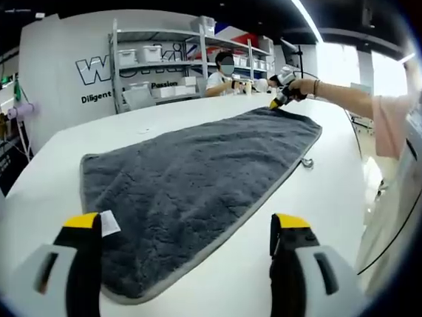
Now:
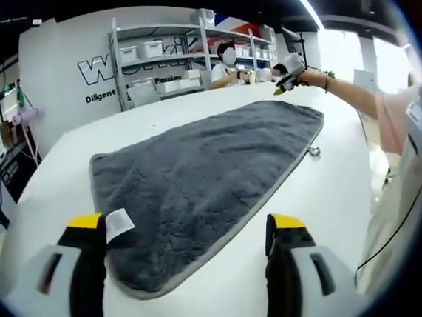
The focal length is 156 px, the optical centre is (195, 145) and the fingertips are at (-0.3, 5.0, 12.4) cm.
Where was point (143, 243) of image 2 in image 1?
[129, 247]
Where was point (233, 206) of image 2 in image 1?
[222, 214]
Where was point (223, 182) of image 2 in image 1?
[213, 189]
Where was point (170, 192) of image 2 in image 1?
[157, 197]
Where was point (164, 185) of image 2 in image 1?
[153, 189]
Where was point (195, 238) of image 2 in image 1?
[180, 245]
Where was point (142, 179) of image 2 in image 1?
[131, 182]
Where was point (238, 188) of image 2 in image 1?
[228, 196]
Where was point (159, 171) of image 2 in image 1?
[149, 175]
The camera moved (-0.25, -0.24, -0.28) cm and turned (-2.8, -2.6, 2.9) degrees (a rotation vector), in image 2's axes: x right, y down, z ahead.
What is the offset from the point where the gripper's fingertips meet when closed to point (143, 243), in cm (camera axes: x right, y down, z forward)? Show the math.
In image 1: (129, 247)
Lens distortion: too large to triangulate
Estimated depth: about 13.4 cm
Right of the camera: about -5.4 cm
Down from the camera: about 10.3 cm
Offset = (right, down, depth) - fingertips = (-5.4, 10.3, 13.4) - (-0.3, 5.0, 12.4) = (-5.1, 5.3, 1.0) cm
Between the fingers? no
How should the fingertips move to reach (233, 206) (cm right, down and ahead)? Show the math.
In image 1: (222, 214)
Lens distortion: small
Corrected for the turn = (222, 214) rotated by (2.8, 2.6, -2.9) degrees = (232, 204)
Disparity in y = 204 - 206 = -2 px, too small to triangulate
Estimated depth: about 17.0 cm
Right of the camera: about 4.6 cm
Down from the camera: about 7.2 cm
Offset = (right, down, depth) - fingertips = (4.6, 7.2, 17.0) - (-0.3, 5.0, 12.4) = (4.9, 2.2, 4.6) cm
Between the fingers? no
